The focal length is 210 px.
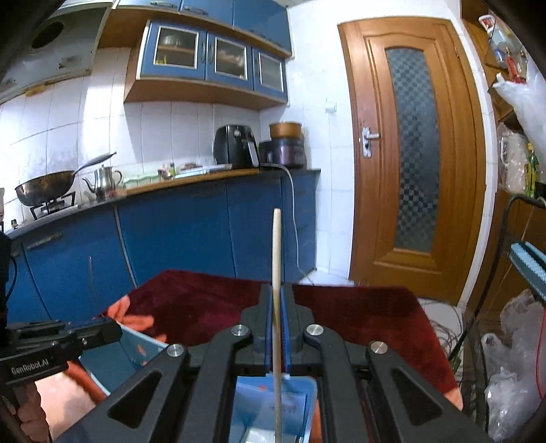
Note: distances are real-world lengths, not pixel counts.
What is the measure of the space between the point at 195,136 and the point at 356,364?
1.42 metres

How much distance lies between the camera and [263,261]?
1137 millimetres

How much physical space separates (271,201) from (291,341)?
1.05m

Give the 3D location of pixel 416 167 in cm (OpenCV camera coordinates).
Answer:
(80.3, -38.8, 93.4)

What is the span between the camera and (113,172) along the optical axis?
0.80 meters

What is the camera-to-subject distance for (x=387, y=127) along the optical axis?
0.94 m

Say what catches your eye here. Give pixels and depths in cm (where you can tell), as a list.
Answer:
- wooden door (410, 153): 92.6 cm
- box (304, 388): 10.7 cm
- pale wooden chopstick (276, 256)

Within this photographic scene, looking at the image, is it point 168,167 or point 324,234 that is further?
point 324,234

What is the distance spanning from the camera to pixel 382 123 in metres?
0.95

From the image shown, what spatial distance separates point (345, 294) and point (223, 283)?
23.9 centimetres

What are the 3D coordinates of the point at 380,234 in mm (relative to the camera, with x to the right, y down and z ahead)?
(655, -11, 1165)

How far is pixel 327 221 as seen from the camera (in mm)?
1474

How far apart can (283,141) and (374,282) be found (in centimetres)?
110.0

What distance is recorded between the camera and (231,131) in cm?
104.1

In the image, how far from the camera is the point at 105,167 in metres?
0.74

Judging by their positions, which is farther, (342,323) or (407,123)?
(407,123)

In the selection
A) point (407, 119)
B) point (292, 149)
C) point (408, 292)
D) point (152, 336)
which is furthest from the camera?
point (292, 149)

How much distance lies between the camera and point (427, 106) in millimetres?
758
